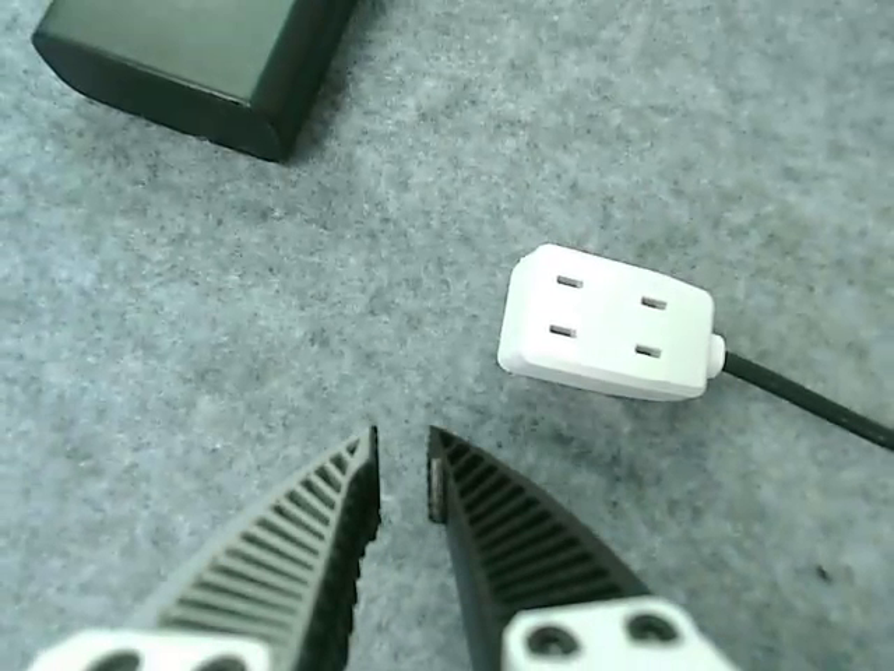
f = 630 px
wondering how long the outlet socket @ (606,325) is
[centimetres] 5.7 centimetres
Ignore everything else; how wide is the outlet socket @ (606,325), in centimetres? 3.1 centimetres
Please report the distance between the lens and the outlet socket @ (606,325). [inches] 5.9 inches
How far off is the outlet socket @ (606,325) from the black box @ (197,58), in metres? 0.117 metres
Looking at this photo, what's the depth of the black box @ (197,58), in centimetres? 15.3 centimetres
